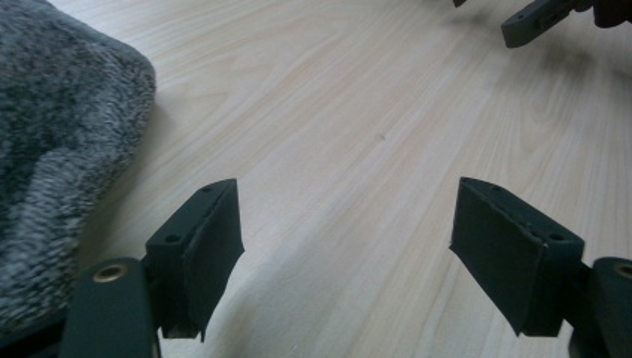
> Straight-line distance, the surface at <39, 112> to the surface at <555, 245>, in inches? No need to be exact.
About 7 inches.
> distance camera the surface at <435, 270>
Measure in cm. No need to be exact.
About 15 centimeters.
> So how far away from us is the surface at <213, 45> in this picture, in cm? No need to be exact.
About 22 centimeters.
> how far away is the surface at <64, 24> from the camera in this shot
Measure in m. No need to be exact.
About 0.14 meters.
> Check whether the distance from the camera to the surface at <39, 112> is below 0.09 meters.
No.
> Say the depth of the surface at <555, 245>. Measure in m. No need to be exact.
About 0.06 meters.
